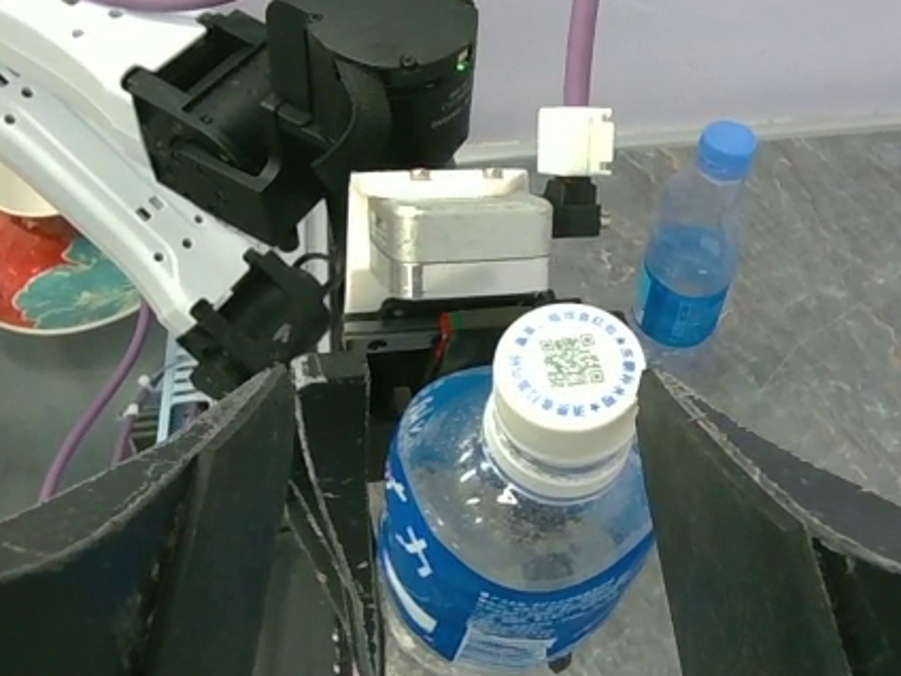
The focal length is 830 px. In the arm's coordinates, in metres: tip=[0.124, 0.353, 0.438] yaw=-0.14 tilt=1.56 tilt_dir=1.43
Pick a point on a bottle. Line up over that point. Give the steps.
Bottle: pixel (515, 517)
Spot straight below the gripper: (464, 491)
Gap right in the image ≈ 0.011 m
Gap up in the image ≈ -0.006 m
Image right, in the arm's axes = (cos(yaw), sin(yaw)) = (cos(-0.14), sin(-0.14)) = (0.990, -0.140)
Image up, in the arm's axes = (-sin(yaw), cos(yaw)) = (0.140, 0.990)
Move = gap right × image right + gap up × image up = 0.011 × (0.990, -0.140) + (-0.006) × (0.140, 0.990) = (0.010, -0.007) m
Target = tip + move = (0.124, 0.353) + (0.010, -0.007) = (0.134, 0.346) m
Length of the move = √(0.010² + (-0.007)²) = 0.012 m
Lined up before the move (within 0.02 m)? 0.012 < 0.02, so yes
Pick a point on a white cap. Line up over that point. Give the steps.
White cap: pixel (568, 362)
Spot straight below the gripper: (464, 491)
Gap right in the image ≈ 0.019 m
Gap up in the image ≈ 0.009 m
Image right, in the arm's axes = (cos(yaw), sin(yaw)) = (cos(-0.14), sin(-0.14)) = (0.990, -0.140)
Image up, in the arm's axes = (-sin(yaw), cos(yaw)) = (0.140, 0.990)
Move = gap right × image right + gap up × image up = 0.019 × (0.990, -0.140) + 0.009 × (0.140, 0.990) = (0.020, 0.006) m
Target = tip + move = (0.124, 0.353) + (0.020, 0.006) = (0.144, 0.359) m
Length of the move = √(0.020² + 0.006²) = 0.021 m
Lined up before the move (within 0.02 m)? 0.021 ≥ 0.02, so no
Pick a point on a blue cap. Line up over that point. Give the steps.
Blue cap: pixel (727, 145)
Spot straight below the gripper: (464, 491)
Gap right in the image ≈ 0.152 m
Gap up in the image ≈ 0.289 m
Image right, in the arm's axes = (cos(yaw), sin(yaw)) = (cos(-0.14), sin(-0.14)) = (0.990, -0.140)
Image up, in the arm's axes = (-sin(yaw), cos(yaw)) = (0.140, 0.990)
Move = gap right × image right + gap up × image up = 0.152 × (0.990, -0.140) + 0.289 × (0.140, 0.990) = (0.191, 0.265) m
Target = tip + move = (0.124, 0.353) + (0.191, 0.265) = (0.315, 0.618) m
Length of the move = √(0.191² + 0.265²) = 0.327 m
Lined up before the move (within 0.02 m)? 0.327 ≥ 0.02, so no
